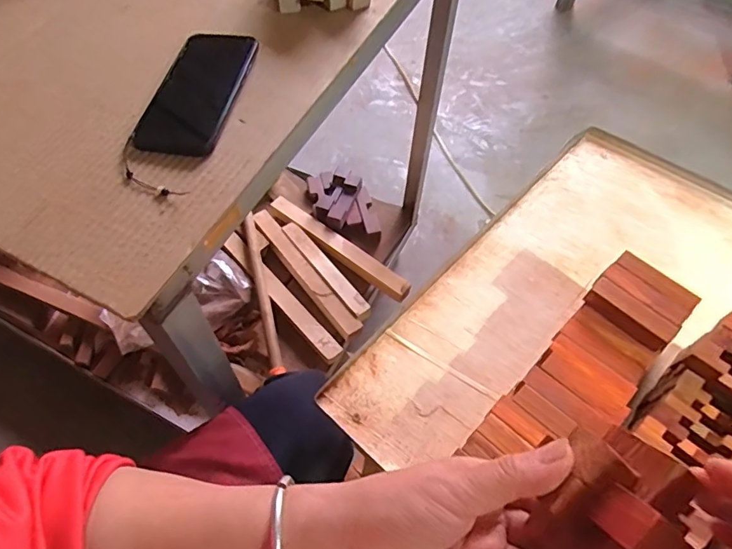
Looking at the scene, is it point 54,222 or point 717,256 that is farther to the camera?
point 717,256

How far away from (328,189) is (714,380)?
870 mm

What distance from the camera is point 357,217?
3.783ft

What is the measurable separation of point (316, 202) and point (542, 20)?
1.240 m

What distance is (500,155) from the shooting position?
61.24 inches

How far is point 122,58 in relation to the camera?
1.628ft

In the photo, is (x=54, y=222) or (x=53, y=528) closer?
(x=53, y=528)

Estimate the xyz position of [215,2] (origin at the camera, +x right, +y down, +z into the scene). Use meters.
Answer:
(-0.174, -0.312, 0.566)

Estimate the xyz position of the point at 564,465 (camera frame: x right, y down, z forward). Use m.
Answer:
(0.099, 0.097, 0.272)

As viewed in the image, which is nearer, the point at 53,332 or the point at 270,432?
the point at 270,432

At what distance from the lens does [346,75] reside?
522 millimetres

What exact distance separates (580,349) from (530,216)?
0.747 feet

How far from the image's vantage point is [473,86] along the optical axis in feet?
5.540

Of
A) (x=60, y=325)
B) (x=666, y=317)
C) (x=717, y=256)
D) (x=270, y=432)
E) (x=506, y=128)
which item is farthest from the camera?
(x=506, y=128)

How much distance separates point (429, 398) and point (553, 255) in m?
0.249

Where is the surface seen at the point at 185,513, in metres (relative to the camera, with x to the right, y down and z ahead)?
(-0.108, 0.142, 0.288)

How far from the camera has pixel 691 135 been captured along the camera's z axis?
1.550 metres

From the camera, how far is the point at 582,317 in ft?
1.747

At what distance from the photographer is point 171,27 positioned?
1.722 ft

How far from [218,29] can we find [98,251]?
11.37 inches

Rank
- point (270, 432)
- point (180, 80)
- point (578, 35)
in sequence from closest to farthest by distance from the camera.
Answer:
1. point (180, 80)
2. point (270, 432)
3. point (578, 35)

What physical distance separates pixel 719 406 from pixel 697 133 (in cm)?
132.8

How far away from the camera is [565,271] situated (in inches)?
25.43
